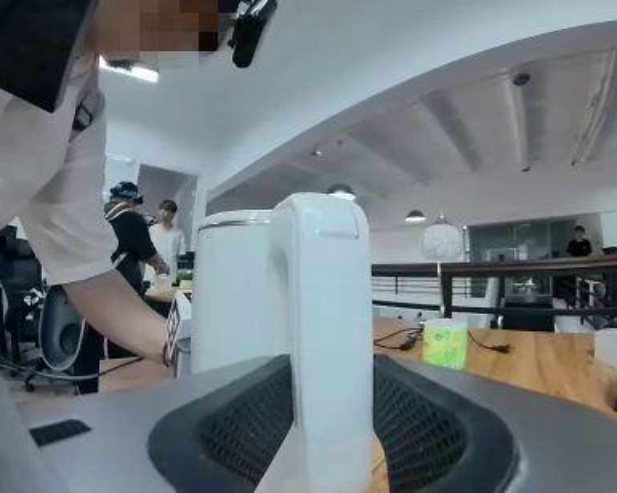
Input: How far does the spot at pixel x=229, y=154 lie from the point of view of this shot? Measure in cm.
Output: about 333.7 cm
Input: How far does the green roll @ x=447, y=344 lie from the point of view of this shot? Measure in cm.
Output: about 42.3 cm
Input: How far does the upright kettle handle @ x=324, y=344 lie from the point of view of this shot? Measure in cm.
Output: about 10.3 cm
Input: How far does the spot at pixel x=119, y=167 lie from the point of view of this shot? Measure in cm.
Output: about 300.5 cm
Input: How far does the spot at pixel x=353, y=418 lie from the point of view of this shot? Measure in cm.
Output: about 10.2 cm
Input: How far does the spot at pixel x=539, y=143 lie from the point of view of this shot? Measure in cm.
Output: about 366.8 cm
